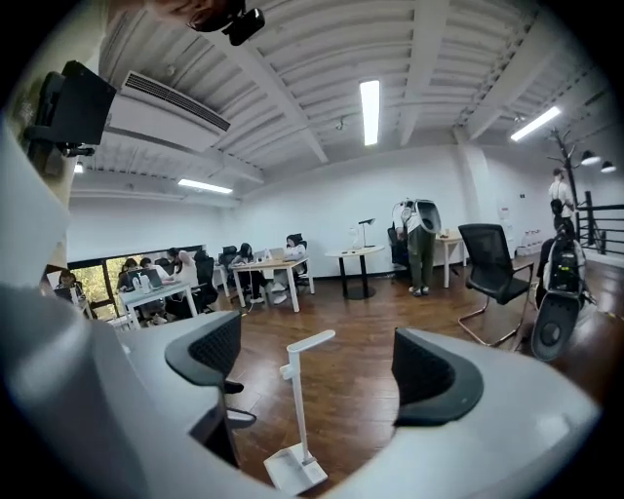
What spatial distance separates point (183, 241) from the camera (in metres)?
3.023

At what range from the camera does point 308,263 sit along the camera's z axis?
2677mm

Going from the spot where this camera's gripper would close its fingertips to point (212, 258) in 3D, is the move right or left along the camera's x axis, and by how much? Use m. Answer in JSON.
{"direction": "left", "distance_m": 1.472}

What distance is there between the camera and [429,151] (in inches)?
86.20

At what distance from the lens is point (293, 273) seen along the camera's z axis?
2.565m

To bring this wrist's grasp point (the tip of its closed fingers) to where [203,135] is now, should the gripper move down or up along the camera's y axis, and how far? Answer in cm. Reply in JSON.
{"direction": "up", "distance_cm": 148.5}

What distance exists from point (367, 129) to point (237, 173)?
8.242 ft

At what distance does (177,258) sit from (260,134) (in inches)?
89.65

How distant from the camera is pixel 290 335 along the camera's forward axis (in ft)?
4.714

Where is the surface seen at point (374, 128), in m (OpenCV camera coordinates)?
(0.794, -1.502, 1.503)

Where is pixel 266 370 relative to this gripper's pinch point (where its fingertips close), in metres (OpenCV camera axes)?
(-0.364, 0.960, 0.842)

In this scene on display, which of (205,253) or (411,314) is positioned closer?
(411,314)

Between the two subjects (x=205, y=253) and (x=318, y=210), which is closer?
(x=205, y=253)

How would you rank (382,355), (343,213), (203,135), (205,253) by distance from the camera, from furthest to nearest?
(343,213) → (205,253) → (203,135) → (382,355)

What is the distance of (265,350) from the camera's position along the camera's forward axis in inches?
47.87

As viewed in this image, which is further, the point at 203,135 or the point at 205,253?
the point at 205,253

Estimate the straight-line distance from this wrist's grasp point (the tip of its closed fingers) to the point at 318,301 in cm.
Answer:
227.5

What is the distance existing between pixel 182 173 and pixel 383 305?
4477 millimetres

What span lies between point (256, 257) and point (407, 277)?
2.773 meters

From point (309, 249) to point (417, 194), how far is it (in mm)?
2515

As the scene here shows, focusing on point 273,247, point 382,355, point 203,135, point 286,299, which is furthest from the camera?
point 273,247

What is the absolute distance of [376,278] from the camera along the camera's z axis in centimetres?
281.2

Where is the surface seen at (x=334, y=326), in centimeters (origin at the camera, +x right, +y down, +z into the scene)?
(24.8, 89.9, 151.3)

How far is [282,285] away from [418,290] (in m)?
2.002

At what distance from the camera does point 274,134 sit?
2.136 metres

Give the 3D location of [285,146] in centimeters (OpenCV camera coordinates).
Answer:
(-53.5, -192.6, 252.7)

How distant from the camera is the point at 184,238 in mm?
3054
